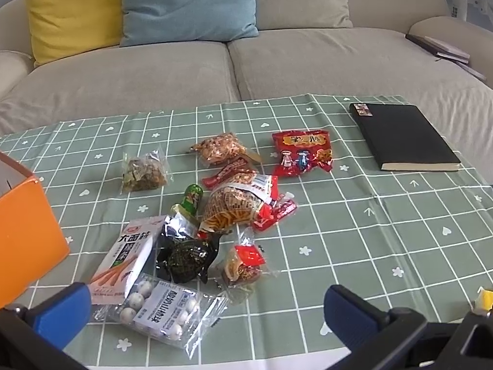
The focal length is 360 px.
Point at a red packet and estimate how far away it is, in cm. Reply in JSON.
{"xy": [304, 151], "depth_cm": 48.5}
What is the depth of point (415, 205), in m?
0.412
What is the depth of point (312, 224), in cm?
40.9
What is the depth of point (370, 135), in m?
0.528
